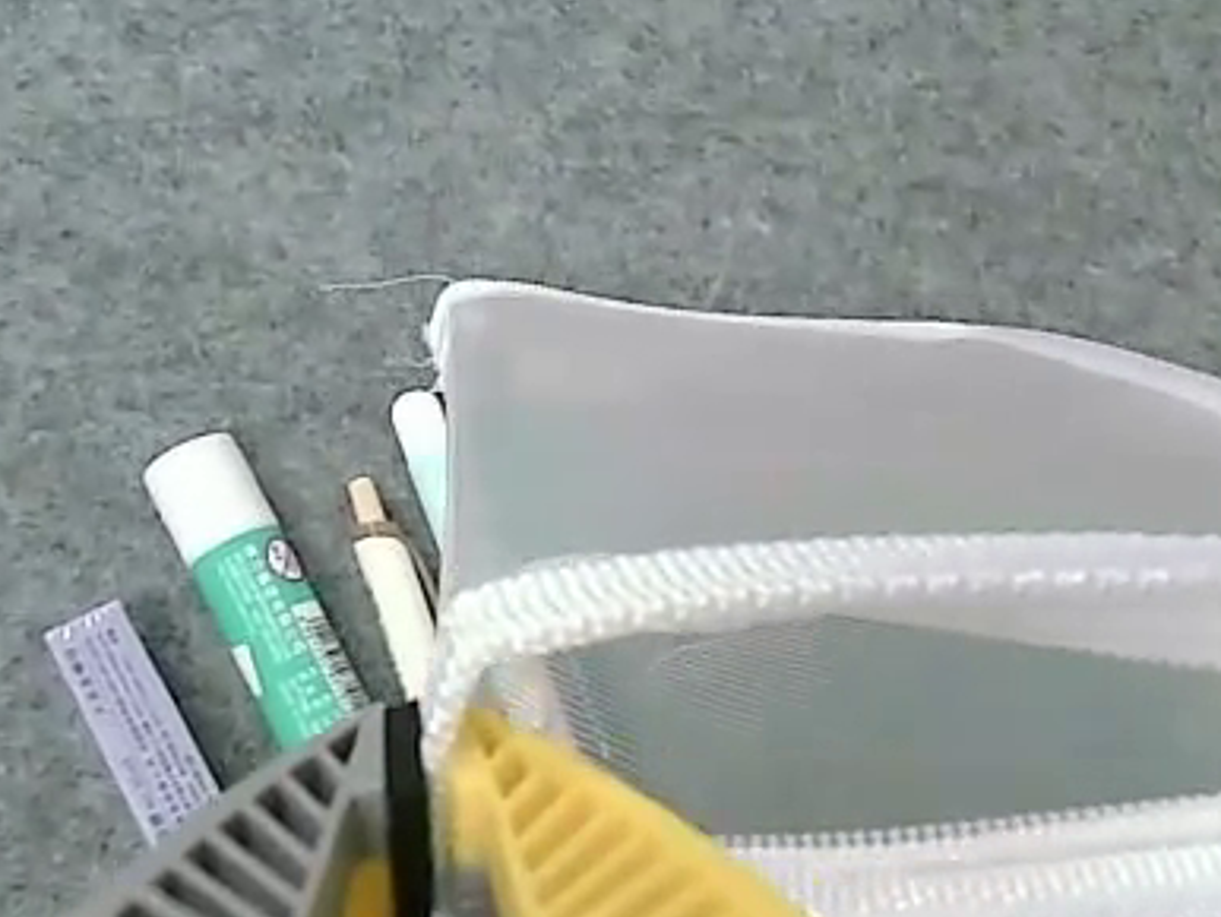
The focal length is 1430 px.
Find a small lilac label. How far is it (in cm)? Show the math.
Location: (134, 722)
Edge pixels: (95, 739), (173, 697)
Span in the image = sqrt((173 - 95)^2 + (739 - 697)^2) = 89 px
True span ≈ 1.6 cm
Depth = focal length * true span / span in the image = 1430 * 1.6 / 89 = 25.7 cm
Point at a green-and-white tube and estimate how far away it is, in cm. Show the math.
Location: (273, 602)
Edge pixels: (210, 609), (297, 565)
Span in the image = sqrt((297 - 210)^2 + (609 - 565)^2) = 97 px
True span ≈ 1.9 cm
Depth = focal length * true span / span in the image = 1430 * 1.9 / 97 = 28.0 cm
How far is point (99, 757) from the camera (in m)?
0.28
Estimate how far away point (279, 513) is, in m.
0.30
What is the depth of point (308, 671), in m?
0.27
